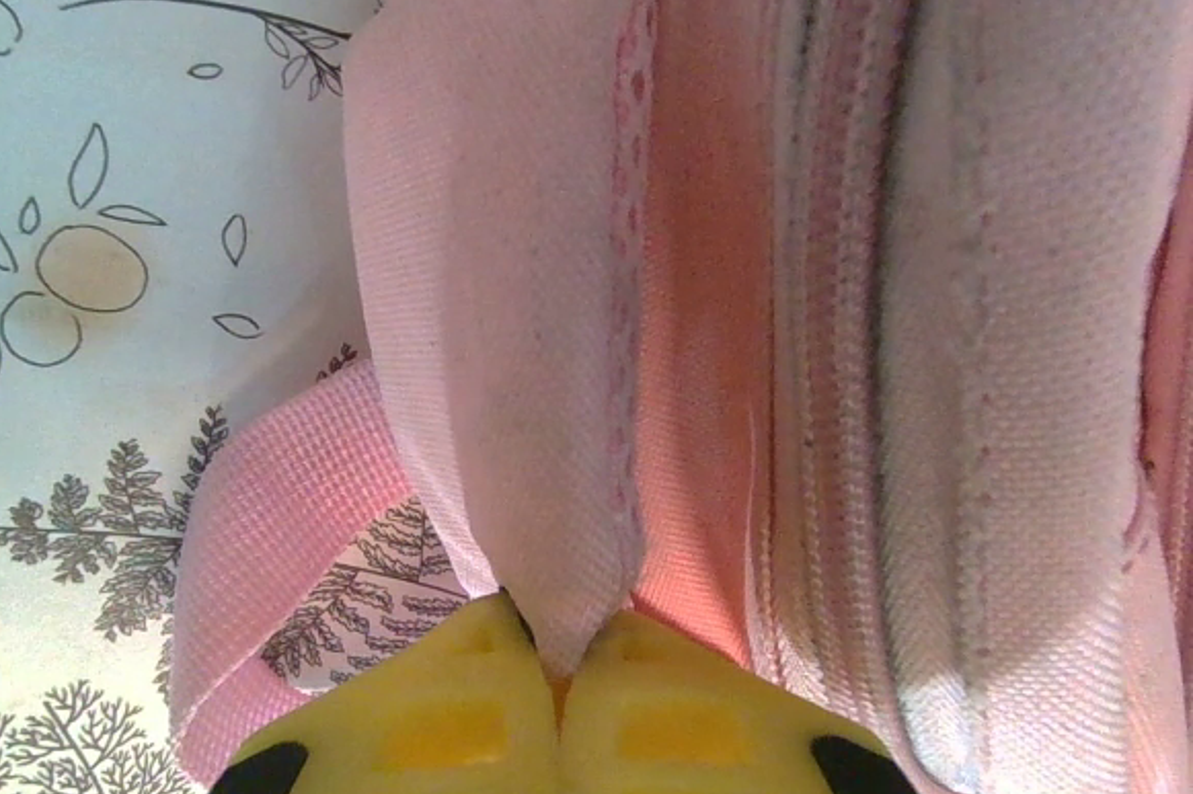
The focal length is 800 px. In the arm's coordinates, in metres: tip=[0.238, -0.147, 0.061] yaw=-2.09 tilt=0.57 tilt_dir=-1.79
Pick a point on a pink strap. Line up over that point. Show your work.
Pink strap: at (270, 522)
Where the gripper would land: (404, 494)
Gap right in the picture: about -0.024 m
Gap up in the picture: about 0.006 m (as if seen from straight overhead; perspective puts the point's pixel below the landing spot)
Picture right, in the arm's axes = (cos(yaw), sin(yaw)) = (cos(-2.09), sin(-2.09)) = (-0.496, -0.868)
Picture up, in the arm's axes = (-sin(yaw), cos(yaw)) = (0.868, -0.496)
Move = gap right * picture right + gap up * picture up = -0.024 * (-0.496, -0.868) + 0.006 * (0.868, -0.496) = (0.017, 0.018) m
Goal = tip + move = (0.238, -0.147) + (0.017, 0.018) = (0.255, -0.129) m
Length of the move = sqrt(0.017^2 + 0.018^2) = 0.025 m
Lined up before moving (within 0.02 m)? 0.025 >= 0.02, so no
